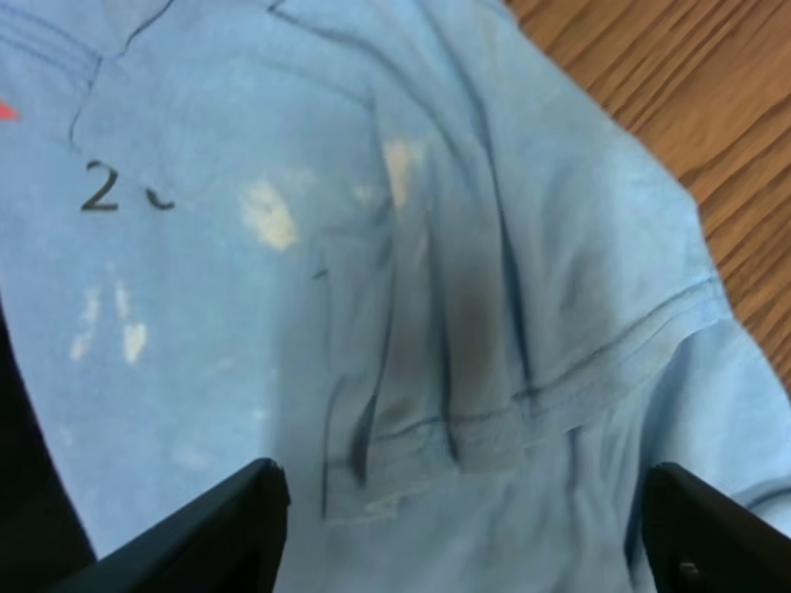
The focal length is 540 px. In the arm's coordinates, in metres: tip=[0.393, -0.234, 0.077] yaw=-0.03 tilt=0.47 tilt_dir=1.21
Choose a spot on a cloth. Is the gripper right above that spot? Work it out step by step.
Cloth: at (356, 272)
Going straight down, the gripper lands at: (428, 415)
Offset right in the picture ≈ -0.021 m
Offset up in the picture ≈ 0.042 m
Picture right, in the arm's axes = (cos(yaw), sin(yaw)) = (cos(-0.03), sin(-0.03)) = (1.000, -0.030)
Picture up, in the arm's axes = (-sin(yaw), cos(yaw)) = (0.030, 1.000)
Move = offset right * picture right + offset up * picture up = -0.021 * (1.000, -0.030) + 0.042 * (0.030, 1.000) = (-0.020, 0.043) m
New position = tip + move = (0.393, -0.234) + (-0.020, 0.043) = (0.373, -0.191) m
Length of the move = sqrt((-0.020)^2 + 0.043^2) = 0.047 m
Lined up (within 0.02 m)? 0.047 >= 0.02, so no
